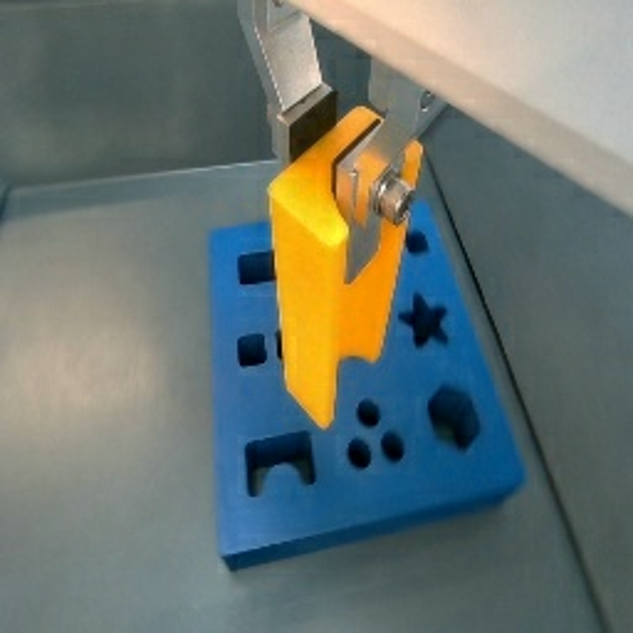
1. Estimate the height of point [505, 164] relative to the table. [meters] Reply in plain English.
Relative to the table, the height of point [505, 164] is 0.073 metres.
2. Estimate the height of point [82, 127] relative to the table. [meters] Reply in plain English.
Relative to the table, the height of point [82, 127] is 0.050 metres.
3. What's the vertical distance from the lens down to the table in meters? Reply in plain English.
The lens's height over the table is 0.331 metres.
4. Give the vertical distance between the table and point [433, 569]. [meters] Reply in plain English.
Point [433, 569] is 0.000 metres above the table.
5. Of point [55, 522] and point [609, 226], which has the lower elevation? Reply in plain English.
The one that's lower is point [55, 522].
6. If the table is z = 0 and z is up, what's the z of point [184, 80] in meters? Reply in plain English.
Point [184, 80] is 0.082 metres above the table.
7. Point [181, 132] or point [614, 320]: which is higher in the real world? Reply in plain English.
The one that's higher is point [614, 320].
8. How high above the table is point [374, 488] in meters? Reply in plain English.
Point [374, 488] is 0.049 metres above the table.
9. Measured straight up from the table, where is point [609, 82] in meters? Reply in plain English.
Relative to the table, the height of point [609, 82] is 0.299 metres.
